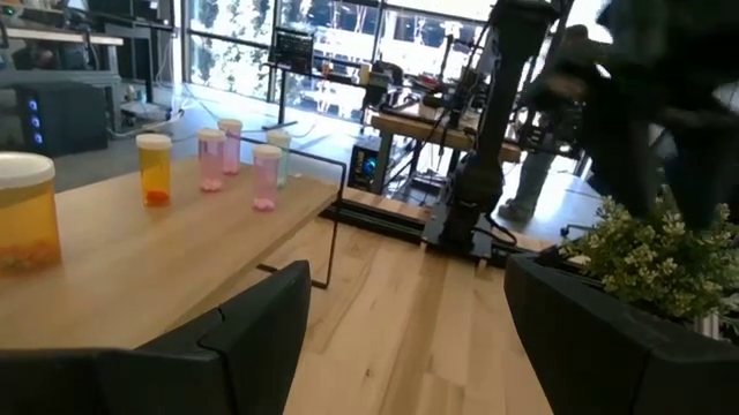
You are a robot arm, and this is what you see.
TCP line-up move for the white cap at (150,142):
Left: 20.2cm, up: 0.2cm
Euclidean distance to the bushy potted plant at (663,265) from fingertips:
45.0cm
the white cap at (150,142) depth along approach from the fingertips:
22.2cm
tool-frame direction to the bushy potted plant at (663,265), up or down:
Down
